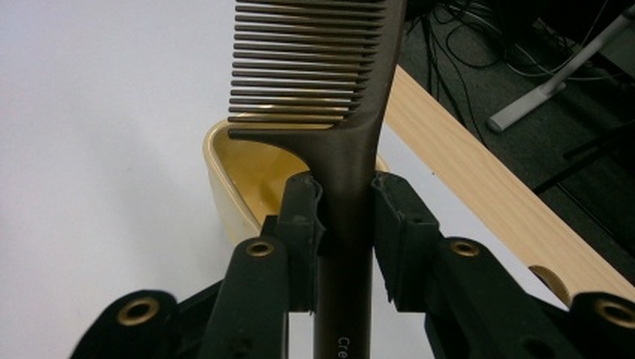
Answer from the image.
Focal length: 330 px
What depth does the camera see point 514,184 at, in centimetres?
approximately 34.8 centimetres
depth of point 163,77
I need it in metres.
approximately 0.320 metres
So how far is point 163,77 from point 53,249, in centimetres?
approximately 17.9 centimetres
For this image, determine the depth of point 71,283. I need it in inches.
approximately 8.7 inches
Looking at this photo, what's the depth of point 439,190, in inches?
approximately 11.9 inches
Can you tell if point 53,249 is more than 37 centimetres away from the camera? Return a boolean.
false
